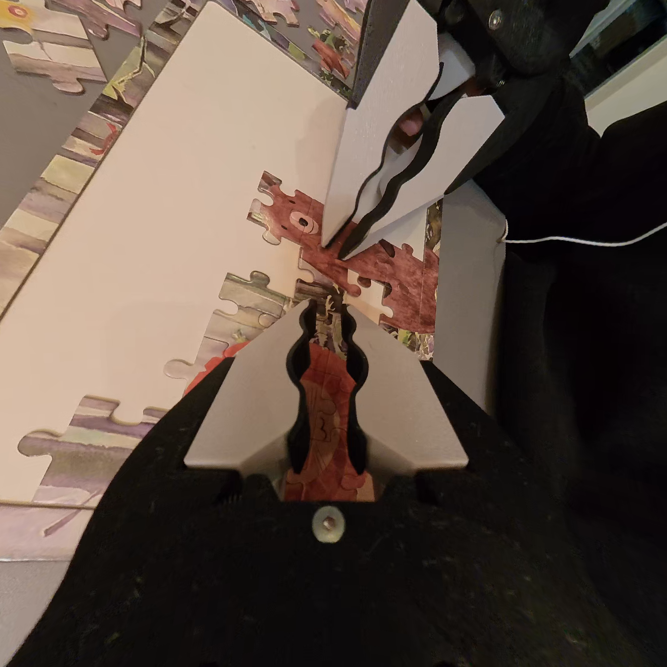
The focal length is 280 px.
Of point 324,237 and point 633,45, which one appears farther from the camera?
point 633,45

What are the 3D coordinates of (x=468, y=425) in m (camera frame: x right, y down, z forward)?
(0.035, 0.024, 0.073)

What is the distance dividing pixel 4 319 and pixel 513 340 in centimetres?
28.5

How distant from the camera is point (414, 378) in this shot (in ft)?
0.29

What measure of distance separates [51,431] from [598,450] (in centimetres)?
27.7

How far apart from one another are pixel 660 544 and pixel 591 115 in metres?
3.17

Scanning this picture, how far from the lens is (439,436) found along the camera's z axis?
70 millimetres

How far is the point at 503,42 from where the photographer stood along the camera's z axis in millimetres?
116

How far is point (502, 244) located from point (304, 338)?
26.4 cm

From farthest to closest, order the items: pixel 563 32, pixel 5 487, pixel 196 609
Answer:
pixel 563 32 > pixel 5 487 > pixel 196 609

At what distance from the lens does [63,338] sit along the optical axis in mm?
104

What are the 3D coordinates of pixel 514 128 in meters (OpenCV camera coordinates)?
(0.089, -0.101, 0.138)

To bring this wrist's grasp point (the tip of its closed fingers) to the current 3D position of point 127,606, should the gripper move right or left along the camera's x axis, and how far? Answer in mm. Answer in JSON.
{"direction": "left", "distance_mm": 30}

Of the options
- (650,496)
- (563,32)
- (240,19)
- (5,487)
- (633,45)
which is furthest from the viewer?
(633,45)

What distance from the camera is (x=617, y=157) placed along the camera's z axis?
0.23 meters

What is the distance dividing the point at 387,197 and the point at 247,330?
0.339 feet

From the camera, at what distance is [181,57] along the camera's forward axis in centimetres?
15.3

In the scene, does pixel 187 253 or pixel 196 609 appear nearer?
pixel 196 609

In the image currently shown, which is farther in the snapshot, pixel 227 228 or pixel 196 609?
pixel 227 228

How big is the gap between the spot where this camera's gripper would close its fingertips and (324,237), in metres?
0.04

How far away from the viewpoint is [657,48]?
1.86 metres

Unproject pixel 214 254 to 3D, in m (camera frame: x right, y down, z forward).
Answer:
(-0.059, -0.039, 0.138)

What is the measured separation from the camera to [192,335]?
0.12 metres

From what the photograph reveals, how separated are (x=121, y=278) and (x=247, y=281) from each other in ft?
0.17

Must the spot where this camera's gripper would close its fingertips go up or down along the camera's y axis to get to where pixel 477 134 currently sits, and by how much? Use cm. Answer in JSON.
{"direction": "up", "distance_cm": 8.3}

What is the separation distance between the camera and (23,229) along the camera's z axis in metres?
0.10

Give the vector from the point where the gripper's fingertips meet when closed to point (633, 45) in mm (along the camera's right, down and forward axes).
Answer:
(3182, -3042, 2819)
